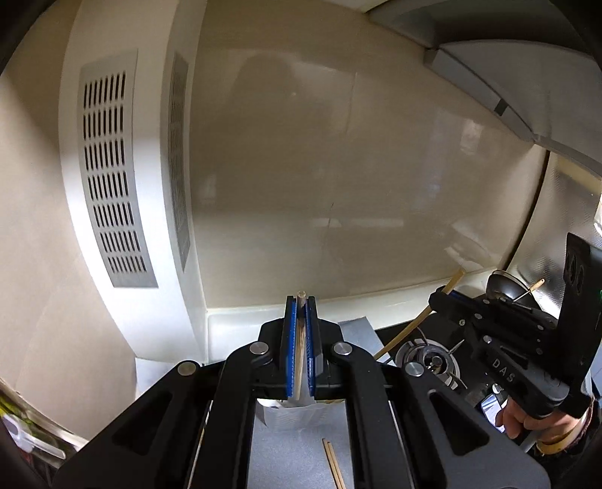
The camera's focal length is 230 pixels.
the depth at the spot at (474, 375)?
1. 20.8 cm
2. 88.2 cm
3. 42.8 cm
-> 3. 42.8 cm
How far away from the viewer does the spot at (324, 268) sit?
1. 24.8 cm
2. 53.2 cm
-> 2. 53.2 cm
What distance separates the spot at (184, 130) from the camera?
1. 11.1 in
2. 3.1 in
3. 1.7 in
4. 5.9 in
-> 1. 11.1 in
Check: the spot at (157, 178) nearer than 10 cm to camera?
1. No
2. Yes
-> 1. No
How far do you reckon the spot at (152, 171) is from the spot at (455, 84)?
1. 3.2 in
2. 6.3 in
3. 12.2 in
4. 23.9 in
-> 4. 23.9 in
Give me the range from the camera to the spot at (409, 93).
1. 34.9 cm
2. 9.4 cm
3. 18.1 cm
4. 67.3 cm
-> 1. 34.9 cm
